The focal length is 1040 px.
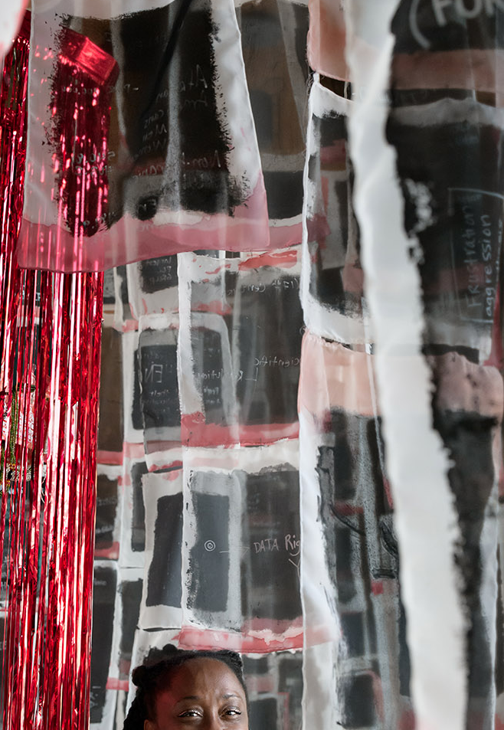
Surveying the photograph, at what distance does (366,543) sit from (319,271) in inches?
8.2

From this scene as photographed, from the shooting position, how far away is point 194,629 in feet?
3.64

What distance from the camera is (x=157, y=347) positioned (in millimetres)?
1152

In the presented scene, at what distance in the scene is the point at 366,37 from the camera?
0.74 metres

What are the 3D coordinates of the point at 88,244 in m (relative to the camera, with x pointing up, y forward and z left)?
(0.11, 0.94, 0.14)

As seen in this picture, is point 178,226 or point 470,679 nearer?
point 470,679

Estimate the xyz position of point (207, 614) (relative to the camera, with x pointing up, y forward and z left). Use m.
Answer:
(-0.26, 1.07, 0.05)

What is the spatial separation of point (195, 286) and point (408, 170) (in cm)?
43

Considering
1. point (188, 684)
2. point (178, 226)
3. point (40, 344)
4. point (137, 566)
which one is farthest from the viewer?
point (137, 566)

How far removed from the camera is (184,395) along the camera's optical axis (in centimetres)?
110

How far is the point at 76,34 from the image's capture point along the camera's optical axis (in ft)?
3.16

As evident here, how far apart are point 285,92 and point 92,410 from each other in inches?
16.8

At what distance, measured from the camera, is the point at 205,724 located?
4.40ft

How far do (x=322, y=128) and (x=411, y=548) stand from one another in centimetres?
35

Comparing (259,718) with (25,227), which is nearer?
(25,227)

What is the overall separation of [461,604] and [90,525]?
0.61 metres

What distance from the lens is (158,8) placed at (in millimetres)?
957

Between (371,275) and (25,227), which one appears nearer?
(371,275)

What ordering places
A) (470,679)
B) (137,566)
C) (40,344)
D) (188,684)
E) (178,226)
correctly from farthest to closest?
(137,566) → (188,684) → (40,344) → (178,226) → (470,679)

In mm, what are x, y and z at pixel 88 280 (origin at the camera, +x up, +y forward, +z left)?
(92, 1166, 179)

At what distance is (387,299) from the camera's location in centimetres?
71

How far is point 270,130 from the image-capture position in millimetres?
958

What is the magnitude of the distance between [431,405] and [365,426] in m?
0.08
